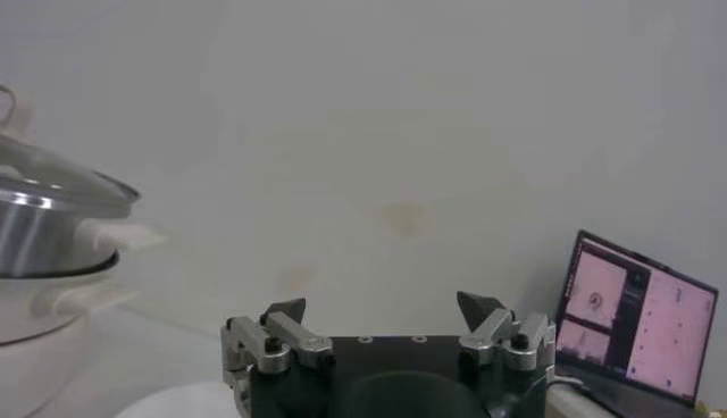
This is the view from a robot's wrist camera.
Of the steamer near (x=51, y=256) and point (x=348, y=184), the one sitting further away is point (x=348, y=184).
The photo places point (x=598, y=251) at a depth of 0.714 meters.
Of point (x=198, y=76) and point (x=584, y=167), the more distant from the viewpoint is point (x=584, y=167).
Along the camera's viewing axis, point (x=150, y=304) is 0.657 meters out.
